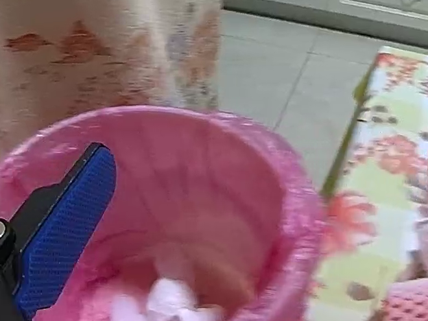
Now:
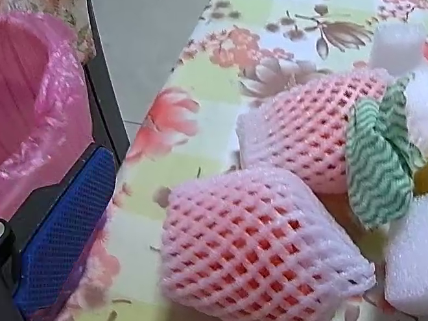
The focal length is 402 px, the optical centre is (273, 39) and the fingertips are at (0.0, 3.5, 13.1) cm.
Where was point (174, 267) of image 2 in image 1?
out of view
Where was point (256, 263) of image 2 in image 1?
out of view
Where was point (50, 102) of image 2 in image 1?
[304, 226]
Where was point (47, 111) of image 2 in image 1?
[302, 234]
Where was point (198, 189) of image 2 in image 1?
[413, 291]
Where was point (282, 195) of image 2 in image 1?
out of view
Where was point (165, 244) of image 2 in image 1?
out of view
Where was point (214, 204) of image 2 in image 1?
out of view
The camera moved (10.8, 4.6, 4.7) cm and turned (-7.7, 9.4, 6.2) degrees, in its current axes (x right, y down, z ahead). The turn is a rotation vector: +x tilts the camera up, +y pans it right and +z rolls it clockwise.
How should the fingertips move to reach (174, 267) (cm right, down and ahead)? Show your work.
Match in image 1: out of view, so can't triangulate
Estimated depth ≈ 16.6 cm
Right of the camera ≈ -4.8 cm
Down from the camera ≈ 11.0 cm
Offset = (right, down, depth) - fingertips = (-4.8, 11.0, 16.6) - (0.0, 3.5, 13.1) = (-4.8, 7.5, 3.5) cm
Would the fingertips close on that exact spot? no
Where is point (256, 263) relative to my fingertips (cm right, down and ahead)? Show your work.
Match in image 1: out of view, so can't triangulate
Estimated depth ≈ 15.3 cm
Right of the camera ≈ -0.7 cm
Down from the camera ≈ 9.6 cm
Offset = (right, down, depth) - fingertips = (-0.7, 9.6, 15.3) - (0.0, 3.5, 13.1) = (-0.7, 6.1, 2.2) cm
Would the fingertips close on that exact spot? no
